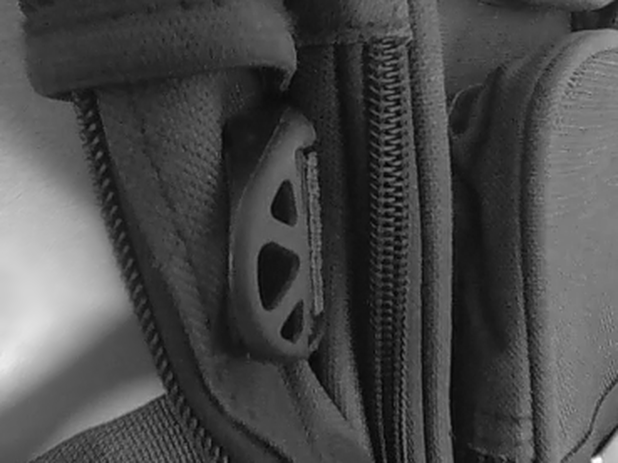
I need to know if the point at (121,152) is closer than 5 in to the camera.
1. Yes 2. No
1
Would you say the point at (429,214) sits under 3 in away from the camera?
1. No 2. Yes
1
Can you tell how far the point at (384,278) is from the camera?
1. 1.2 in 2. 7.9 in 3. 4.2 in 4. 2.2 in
3
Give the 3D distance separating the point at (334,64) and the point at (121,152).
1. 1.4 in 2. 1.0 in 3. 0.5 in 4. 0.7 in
1
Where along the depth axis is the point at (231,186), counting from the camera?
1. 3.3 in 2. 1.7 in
1
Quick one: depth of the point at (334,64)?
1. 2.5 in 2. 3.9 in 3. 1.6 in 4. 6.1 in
2
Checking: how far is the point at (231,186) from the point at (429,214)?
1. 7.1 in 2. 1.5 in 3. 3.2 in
2
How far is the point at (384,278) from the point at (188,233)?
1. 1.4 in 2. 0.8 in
1
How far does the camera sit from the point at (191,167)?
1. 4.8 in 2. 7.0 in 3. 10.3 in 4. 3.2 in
4
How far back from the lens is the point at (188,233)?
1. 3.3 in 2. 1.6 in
1
